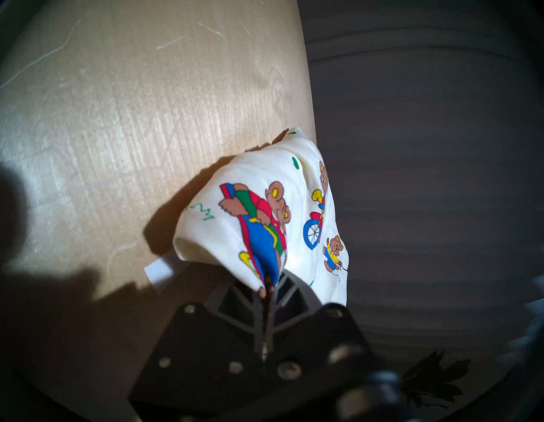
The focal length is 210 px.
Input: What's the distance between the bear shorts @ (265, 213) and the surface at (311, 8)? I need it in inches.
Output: I get 37.0in.
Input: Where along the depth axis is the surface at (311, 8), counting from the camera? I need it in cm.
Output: Maybe 64.2cm.
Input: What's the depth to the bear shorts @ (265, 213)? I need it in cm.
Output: 10.3cm, roughly.
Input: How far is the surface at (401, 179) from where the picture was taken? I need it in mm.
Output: The depth is 781mm.
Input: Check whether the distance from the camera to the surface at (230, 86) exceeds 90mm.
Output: Yes.
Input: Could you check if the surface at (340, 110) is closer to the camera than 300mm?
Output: No.
